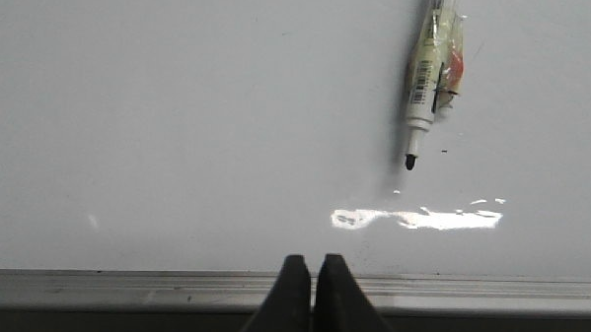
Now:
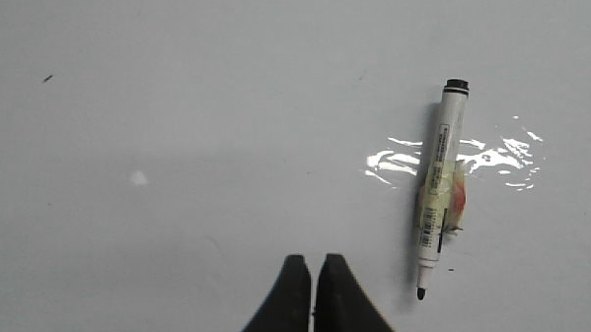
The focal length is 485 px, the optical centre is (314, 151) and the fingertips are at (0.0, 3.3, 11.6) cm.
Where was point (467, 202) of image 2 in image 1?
[464, 72]
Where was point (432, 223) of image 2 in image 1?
[427, 77]
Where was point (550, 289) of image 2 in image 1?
[558, 178]
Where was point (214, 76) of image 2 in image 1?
out of view
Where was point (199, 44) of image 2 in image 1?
out of view
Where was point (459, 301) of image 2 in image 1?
[453, 188]
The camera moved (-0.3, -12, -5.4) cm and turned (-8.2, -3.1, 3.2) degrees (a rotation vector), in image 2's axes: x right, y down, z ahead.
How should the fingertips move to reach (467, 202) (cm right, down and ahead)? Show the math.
In image 1: (464, 72)
Lens distortion: small
Corrected for the turn = (464, 72) rotated by (8.2, 3.1, -3.2) degrees = (492, -13)
Shift in y = -13 - 202 = -215 px
Pixels from centre = -13 - 151 = -164 px
Depth = (focal length · move down - pixels from centre · move ahead) / shift = (485 · (-12) - (-164) · (-5.4)) / (-215) = (-5820 - 885.6) / (-215) = -6705.6 / (-215) = 31.2 cm
Right of the camera = (x - centre x) · depth / focal length = (467 - 314) · 31.2 / 485 = 9.8 cm
Down from the camera = (y - centre y) · depth / focal length = (202 - 151) · 31.2 / 485 = 3.3 cm
From the fingertips = (right, down, depth) - fingertips = (9.8, 3.3, 31.2) - (0.0, 3.3, 11.6) = (9.8, 0.0, 19.6) cm
Between the fingers? no
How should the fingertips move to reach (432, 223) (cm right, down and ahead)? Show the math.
In image 1: (427, 77)
Lens distortion: small
Corrected for the turn = (427, 77) rotated by (8.2, 3.1, -3.2) degrees = (453, -5)
Shift in y = -5 - 223 = -228 px
Pixels from centre = -5 - 151 = -156 px
Depth = (focal length · move down - pixels from centre · move ahead) / shift = (485 · (-12) - (-156) · (-5.4)) / (-228) = (-5820 - 842.4) / (-228) = -6662.4 / (-228) = 29.2 cm
Right of the camera = (x - centre x) · depth / focal length = (432 - 314) · 29.2 / 485 = 7.1 cm
Down from the camera = (y - centre y) · depth / focal length = (223 - 151) · 29.2 / 485 = 4.3 cm
From the fingertips = (right, down, depth) - fingertips = (7.1, 4.3, 29.2) - (0.0, 3.3, 11.6) = (7.1, 1.0, 17.6) cm
Between the fingers? no
